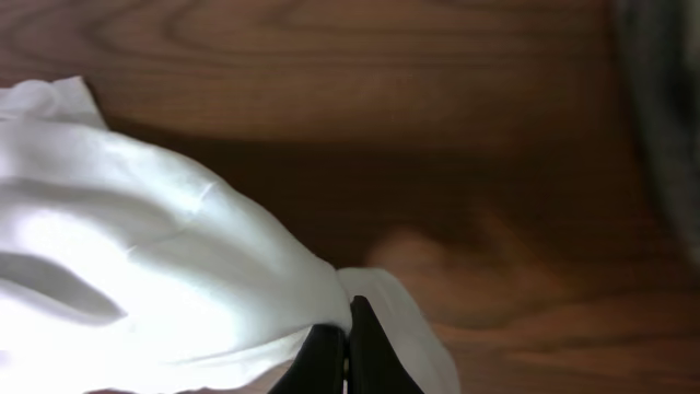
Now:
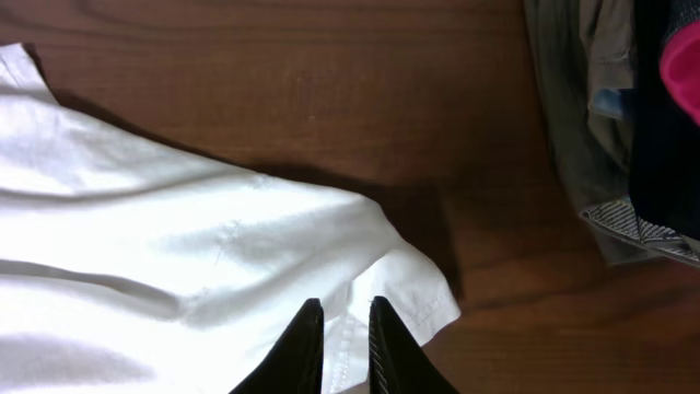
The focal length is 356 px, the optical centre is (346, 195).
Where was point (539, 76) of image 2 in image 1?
[632, 102]
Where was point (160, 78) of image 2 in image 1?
[236, 100]
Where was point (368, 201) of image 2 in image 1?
moved
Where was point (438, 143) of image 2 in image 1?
[517, 170]
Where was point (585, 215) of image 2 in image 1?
[695, 254]
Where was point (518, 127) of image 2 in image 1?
[606, 155]
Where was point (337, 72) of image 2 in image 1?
[410, 96]
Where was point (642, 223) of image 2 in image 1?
out of view
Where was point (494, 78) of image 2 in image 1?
[579, 103]
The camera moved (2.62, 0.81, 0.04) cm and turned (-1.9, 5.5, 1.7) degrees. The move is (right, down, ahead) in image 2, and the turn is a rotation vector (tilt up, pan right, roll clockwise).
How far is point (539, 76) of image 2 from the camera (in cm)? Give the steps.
Same point in image 1: (632, 102)
Lens distortion: small
Corrected for the turn = (632, 102) rotated by (1.9, -5.5, -1.7) degrees = (579, 89)
Disparity in x = 579 - 539 = 40 px
Pixels from centre = 579 - 346 = 233 px
Depth = (focal length * move right - pixels from centre * move ahead) / disparity = (356 * 2.62 - 233 * 0.04) / 40 = (932.72 - 9.32) / 40 = 923.4 / 40 = 23.1 cm
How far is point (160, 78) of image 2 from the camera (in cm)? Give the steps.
Same point in image 1: (236, 100)
Lens distortion: small
Corrected for the turn = (236, 100) rotated by (1.9, -5.5, -1.7) degrees = (193, 88)
Disparity in x = 193 - 160 = 33 px
Pixels from centre = 193 - 346 = -153 px
Depth = (focal length * move right - pixels from centre * move ahead) / disparity = (356 * 2.62 - (-153) * 0.04) / 33 = (932.72 - (-6.12)) / 33 = 938.84 / 33 = 28.4 cm
